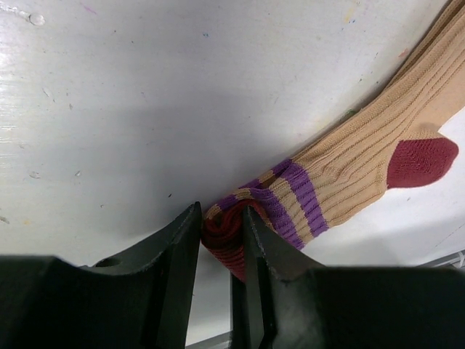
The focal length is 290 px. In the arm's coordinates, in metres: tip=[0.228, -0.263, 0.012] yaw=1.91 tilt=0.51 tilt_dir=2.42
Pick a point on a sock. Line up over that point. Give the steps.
Sock: at (307, 195)
Going straight down, the gripper lands at: (220, 210)
Offset right in the image ~ 0.053 m
Offset up in the image ~ -0.004 m
Image right, in the arm's axes = (cos(yaw), sin(yaw)) = (cos(1.91), sin(1.91)) = (-0.333, 0.943)
Image up, in the arm's axes = (-sin(yaw), cos(yaw)) = (-0.943, -0.333)
Move = offset right * image right + offset up * image up = 0.053 * (-0.333, 0.943) + (-0.004) * (-0.943, -0.333) = (-0.014, 0.051) m
Goal = tip + move = (0.228, -0.263) + (-0.014, 0.051) = (0.214, -0.212) m
Length of the move = sqrt((-0.014)**2 + 0.051**2) = 0.053 m
Lined up already (within 0.02 m)? 0.053 >= 0.02, so no
